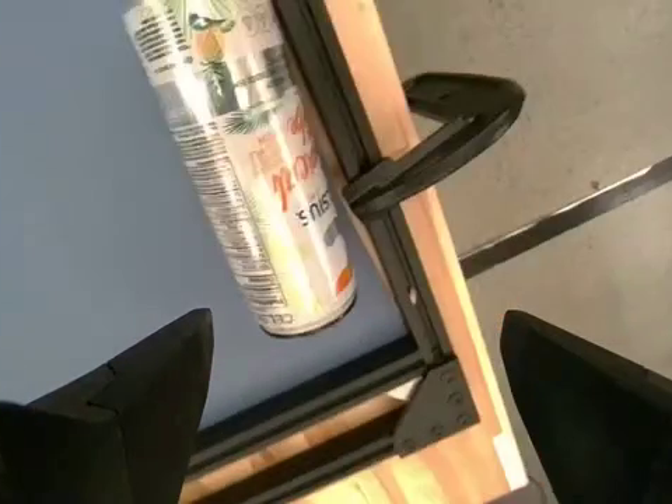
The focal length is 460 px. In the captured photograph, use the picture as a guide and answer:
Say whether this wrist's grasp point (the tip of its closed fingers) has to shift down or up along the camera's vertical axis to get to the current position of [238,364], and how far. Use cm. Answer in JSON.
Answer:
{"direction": "down", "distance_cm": 4.9}

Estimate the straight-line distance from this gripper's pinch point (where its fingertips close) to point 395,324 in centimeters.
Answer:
16.5

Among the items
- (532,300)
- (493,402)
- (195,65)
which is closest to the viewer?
(195,65)

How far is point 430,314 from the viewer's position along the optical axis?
9.61 inches

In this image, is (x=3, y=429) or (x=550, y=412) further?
(x=550, y=412)

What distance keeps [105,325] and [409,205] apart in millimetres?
176

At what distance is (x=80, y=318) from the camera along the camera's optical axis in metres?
0.238

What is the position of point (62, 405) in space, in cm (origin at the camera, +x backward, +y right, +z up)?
(-5.9, -3.7, -2.1)

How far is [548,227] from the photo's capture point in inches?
45.62

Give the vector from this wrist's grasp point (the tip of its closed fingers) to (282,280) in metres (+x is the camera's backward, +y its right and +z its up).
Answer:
(-0.078, -0.029, 0.007)

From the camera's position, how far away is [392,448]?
0.929 feet

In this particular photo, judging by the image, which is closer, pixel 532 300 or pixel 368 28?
pixel 368 28

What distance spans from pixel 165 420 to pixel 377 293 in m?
0.193

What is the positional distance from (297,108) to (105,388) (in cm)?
13.5

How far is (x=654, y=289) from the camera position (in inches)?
51.37

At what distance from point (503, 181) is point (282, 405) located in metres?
0.949

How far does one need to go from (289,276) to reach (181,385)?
4.15 inches

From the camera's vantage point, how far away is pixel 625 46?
3.321ft

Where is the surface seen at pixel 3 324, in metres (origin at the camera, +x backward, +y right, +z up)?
(-0.231, -0.177, -0.038)

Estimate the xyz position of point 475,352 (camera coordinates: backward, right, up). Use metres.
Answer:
(-0.267, 0.082, -0.059)

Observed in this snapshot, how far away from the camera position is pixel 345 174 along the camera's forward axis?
0.685 ft

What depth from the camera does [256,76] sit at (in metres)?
0.158

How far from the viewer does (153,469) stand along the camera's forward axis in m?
0.073

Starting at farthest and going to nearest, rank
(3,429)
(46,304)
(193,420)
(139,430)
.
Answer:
1. (46,304)
2. (193,420)
3. (139,430)
4. (3,429)

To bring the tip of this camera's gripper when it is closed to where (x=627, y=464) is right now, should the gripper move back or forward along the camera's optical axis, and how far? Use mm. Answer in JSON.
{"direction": "back", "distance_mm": 41}

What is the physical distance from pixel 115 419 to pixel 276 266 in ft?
0.411
